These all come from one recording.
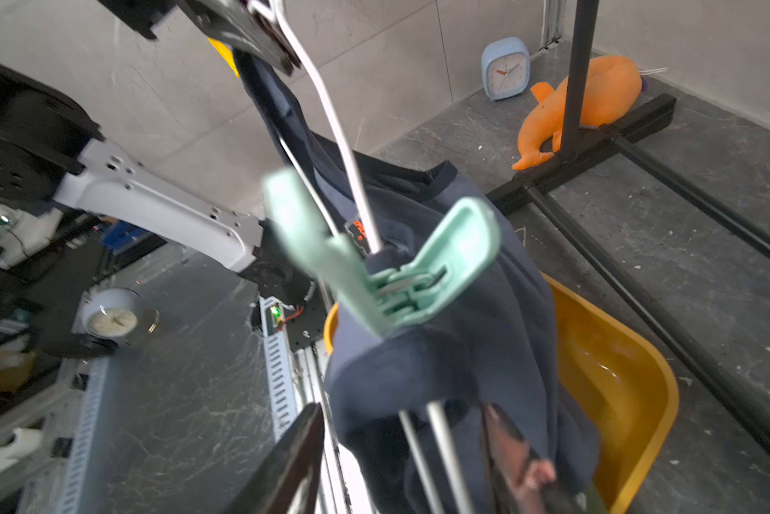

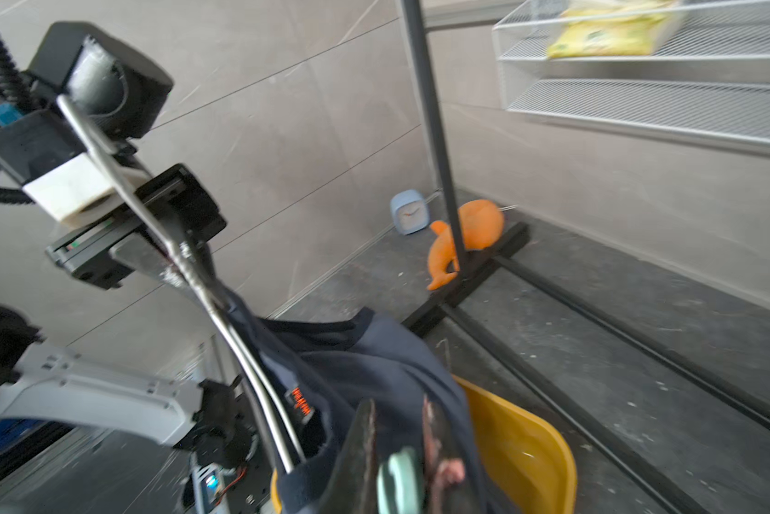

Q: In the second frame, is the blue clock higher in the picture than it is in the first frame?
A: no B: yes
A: A: no
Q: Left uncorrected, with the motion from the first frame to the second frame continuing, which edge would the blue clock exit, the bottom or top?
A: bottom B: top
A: A: bottom
